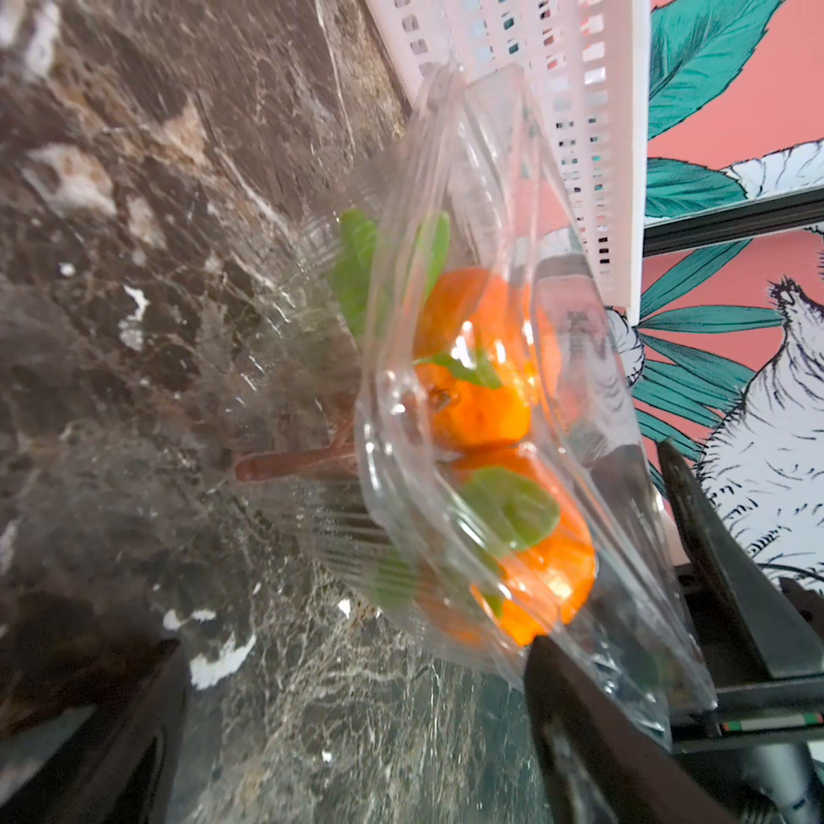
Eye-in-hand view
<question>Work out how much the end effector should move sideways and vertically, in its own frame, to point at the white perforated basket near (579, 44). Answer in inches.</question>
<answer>Move the gripper 3.7 in to the right and 4.9 in up.</answer>
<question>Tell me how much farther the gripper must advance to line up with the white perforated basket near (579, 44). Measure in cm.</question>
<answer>16.6 cm along the approach axis.</answer>
